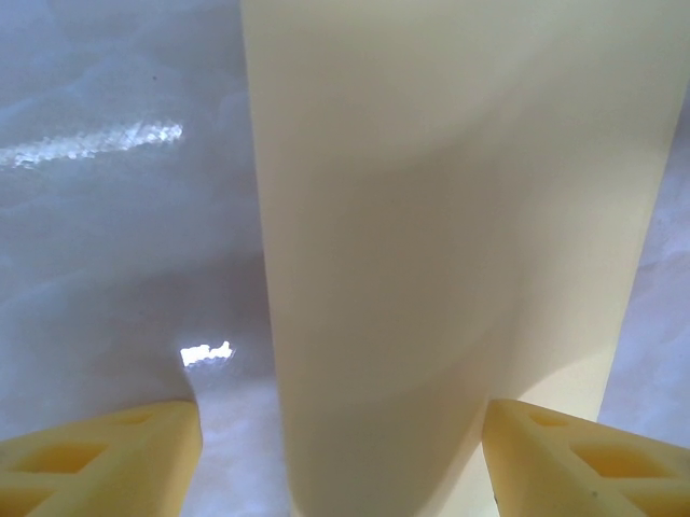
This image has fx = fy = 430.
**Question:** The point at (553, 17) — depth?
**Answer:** That's 7.2 centimetres.

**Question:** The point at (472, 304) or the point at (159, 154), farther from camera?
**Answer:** The farther one is the point at (472, 304).

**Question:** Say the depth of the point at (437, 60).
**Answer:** 7.1 centimetres or so.

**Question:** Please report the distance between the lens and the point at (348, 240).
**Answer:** Depth: 8.0 centimetres.

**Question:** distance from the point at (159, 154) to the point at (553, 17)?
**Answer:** Around 7.1 centimetres.

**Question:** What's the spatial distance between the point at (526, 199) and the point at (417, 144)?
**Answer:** Looks like 2.6 centimetres.

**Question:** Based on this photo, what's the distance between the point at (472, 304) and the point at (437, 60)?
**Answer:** Estimated: 4.9 centimetres.

